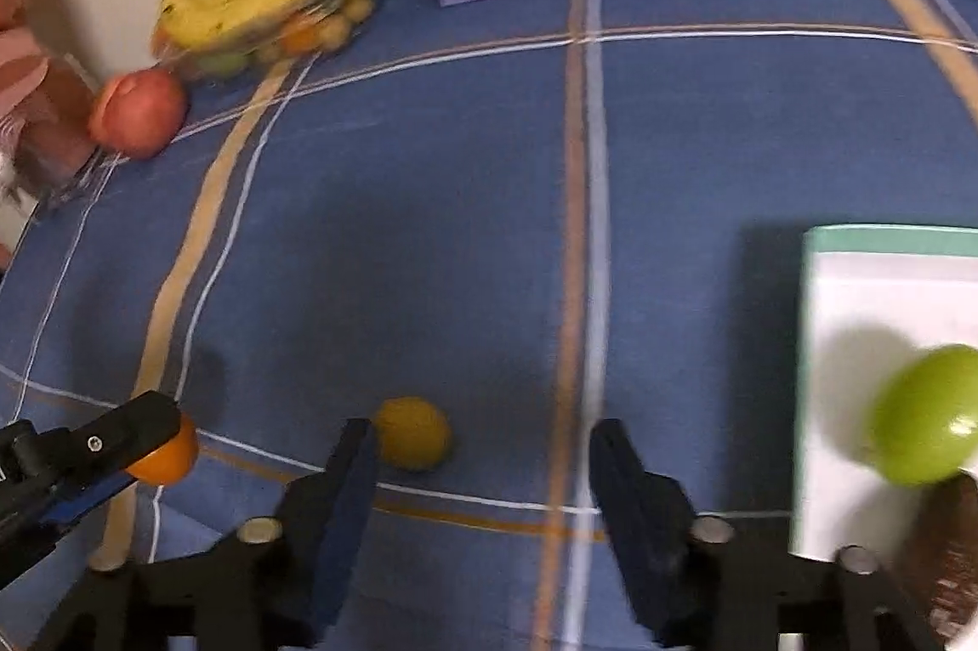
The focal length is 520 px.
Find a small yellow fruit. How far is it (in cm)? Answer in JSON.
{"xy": [412, 433], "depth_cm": 16.6}
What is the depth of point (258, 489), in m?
0.194
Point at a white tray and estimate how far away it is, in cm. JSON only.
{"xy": [907, 246], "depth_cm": 12.9}
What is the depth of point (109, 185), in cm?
38.0
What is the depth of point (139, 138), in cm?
33.9
